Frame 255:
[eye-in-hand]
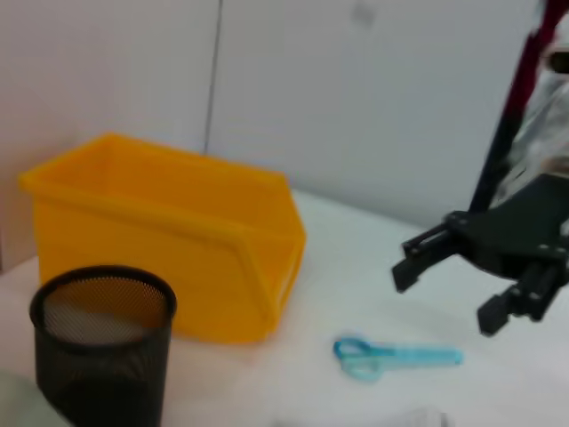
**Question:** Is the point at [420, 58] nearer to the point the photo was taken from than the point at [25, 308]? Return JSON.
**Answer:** {"value": false}

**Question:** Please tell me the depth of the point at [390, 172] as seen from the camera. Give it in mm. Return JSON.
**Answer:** {"value_mm": 771}

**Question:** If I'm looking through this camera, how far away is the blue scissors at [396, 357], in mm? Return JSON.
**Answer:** {"value_mm": 473}

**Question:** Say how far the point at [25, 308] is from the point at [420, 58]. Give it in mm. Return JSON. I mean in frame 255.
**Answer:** {"value_mm": 546}

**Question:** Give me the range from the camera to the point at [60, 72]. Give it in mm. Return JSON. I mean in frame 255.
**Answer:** {"value_mm": 492}

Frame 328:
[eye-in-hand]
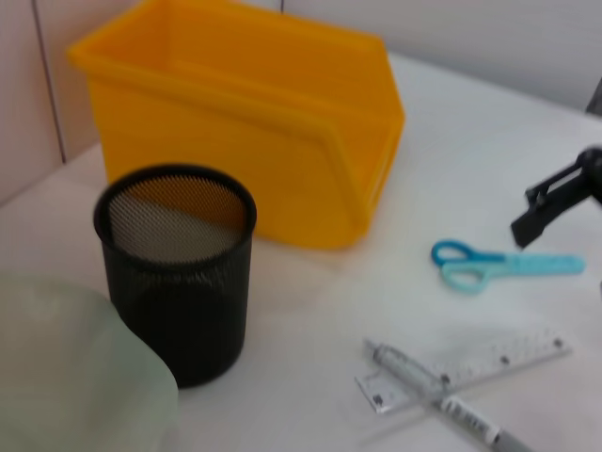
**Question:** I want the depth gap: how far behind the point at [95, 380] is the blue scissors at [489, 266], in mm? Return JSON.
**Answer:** {"value_mm": 132}

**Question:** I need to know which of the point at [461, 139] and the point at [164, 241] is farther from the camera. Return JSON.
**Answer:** {"value": "point at [461, 139]"}

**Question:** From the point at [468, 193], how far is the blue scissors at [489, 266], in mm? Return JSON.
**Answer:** {"value_mm": 99}

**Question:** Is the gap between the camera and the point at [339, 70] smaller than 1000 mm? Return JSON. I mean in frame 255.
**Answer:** {"value": true}

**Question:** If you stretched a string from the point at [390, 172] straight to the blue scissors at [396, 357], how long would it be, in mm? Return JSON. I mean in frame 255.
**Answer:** {"value_mm": 355}

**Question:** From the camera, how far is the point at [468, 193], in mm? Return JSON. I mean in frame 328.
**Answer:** {"value_mm": 512}

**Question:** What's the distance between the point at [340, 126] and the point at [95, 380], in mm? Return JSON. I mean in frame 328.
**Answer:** {"value_mm": 283}

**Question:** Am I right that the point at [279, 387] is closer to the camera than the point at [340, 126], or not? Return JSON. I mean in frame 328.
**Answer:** {"value": true}

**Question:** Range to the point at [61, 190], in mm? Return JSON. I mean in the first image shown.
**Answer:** {"value_mm": 410}

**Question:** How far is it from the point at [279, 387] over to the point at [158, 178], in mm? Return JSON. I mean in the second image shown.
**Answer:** {"value_mm": 143}

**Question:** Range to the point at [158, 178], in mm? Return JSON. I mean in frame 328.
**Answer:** {"value_mm": 326}

